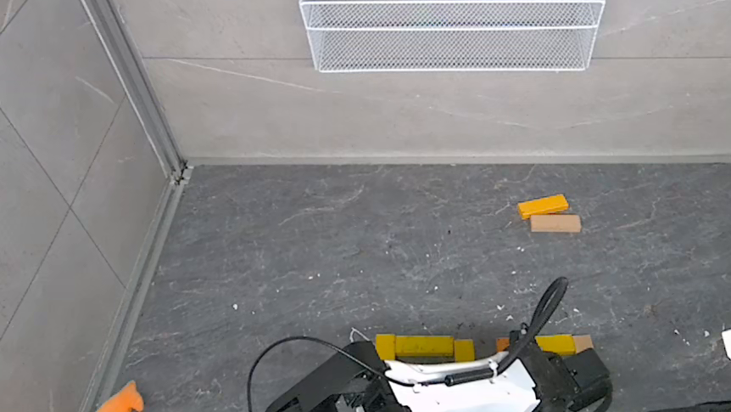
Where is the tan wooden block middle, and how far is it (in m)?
(544, 223), 1.122 m
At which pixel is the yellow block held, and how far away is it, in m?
(406, 347), 0.962 m
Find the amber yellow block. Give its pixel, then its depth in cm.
(557, 203), 116.2 cm
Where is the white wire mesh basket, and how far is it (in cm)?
(536, 23), 89.8 cm
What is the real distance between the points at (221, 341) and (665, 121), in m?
0.895
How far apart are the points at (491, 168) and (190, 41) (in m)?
0.590
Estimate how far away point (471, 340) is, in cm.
97.4
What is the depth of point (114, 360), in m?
1.009
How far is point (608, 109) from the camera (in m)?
1.176
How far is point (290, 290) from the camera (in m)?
1.047
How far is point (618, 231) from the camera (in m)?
1.128
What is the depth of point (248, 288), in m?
1.052
